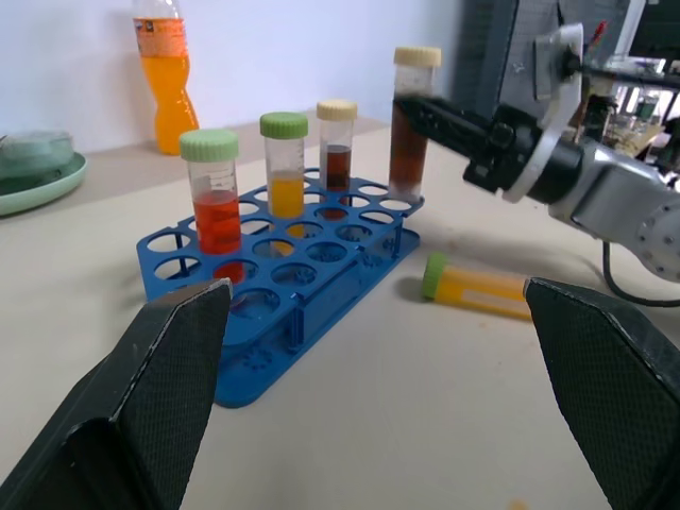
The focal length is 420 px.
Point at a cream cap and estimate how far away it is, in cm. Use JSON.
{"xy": [417, 55], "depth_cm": 28.2}
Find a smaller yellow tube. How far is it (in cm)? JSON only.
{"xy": [490, 292], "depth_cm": 29.7}
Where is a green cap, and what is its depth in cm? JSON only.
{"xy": [202, 146], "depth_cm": 23.3}
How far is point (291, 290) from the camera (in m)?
0.241
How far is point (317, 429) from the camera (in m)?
0.211
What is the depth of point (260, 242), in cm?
29.3
